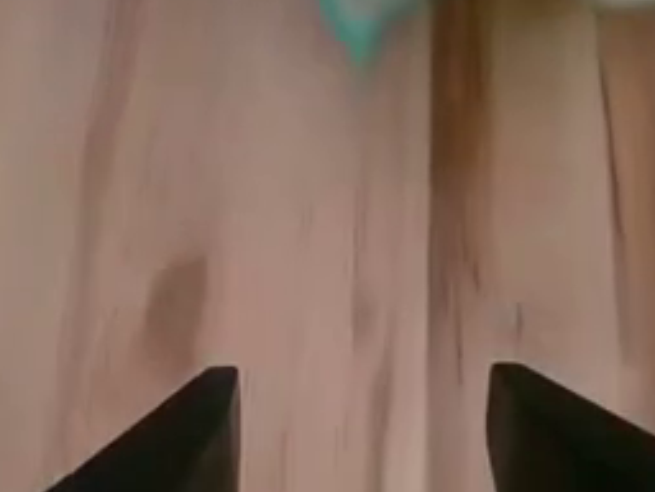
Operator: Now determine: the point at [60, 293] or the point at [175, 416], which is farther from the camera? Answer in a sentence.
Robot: The point at [60, 293] is further away.
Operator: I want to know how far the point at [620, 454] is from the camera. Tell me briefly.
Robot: About 7.9 centimeters.
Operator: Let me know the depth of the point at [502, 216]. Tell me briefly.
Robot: About 21.3 centimeters from the camera.
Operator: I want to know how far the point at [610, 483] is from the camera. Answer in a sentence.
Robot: It's about 7.4 centimeters away.
